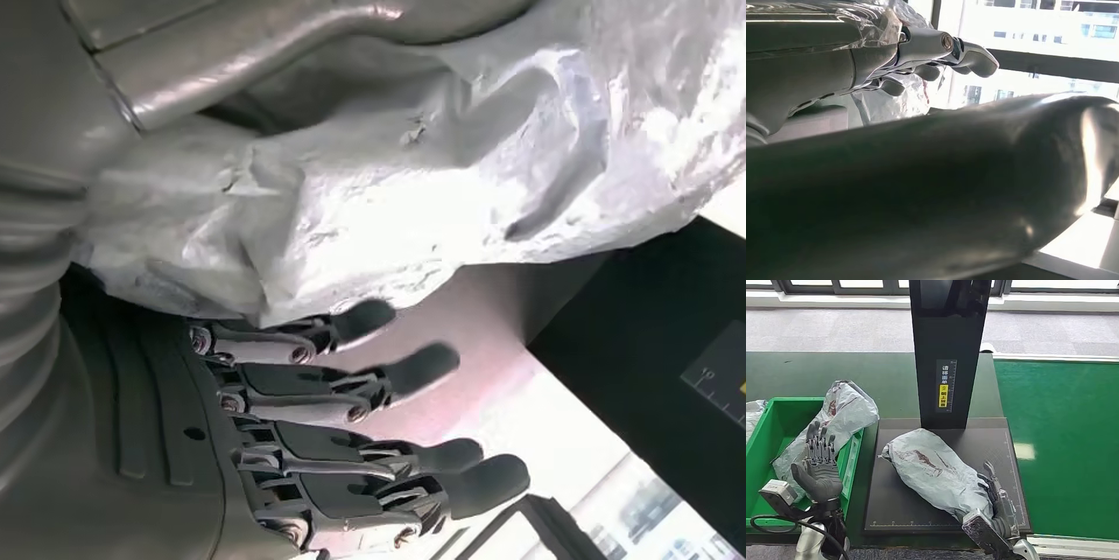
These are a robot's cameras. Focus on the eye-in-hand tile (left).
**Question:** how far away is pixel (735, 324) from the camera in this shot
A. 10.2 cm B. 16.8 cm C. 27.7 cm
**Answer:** C. 27.7 cm

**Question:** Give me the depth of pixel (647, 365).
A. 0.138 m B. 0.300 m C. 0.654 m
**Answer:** B. 0.300 m

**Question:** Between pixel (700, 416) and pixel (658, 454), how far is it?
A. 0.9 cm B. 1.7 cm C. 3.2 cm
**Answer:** C. 3.2 cm

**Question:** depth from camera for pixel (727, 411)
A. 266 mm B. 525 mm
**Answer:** A. 266 mm

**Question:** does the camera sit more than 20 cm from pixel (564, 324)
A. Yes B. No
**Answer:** A. Yes

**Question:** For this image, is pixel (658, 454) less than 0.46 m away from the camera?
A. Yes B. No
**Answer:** A. Yes

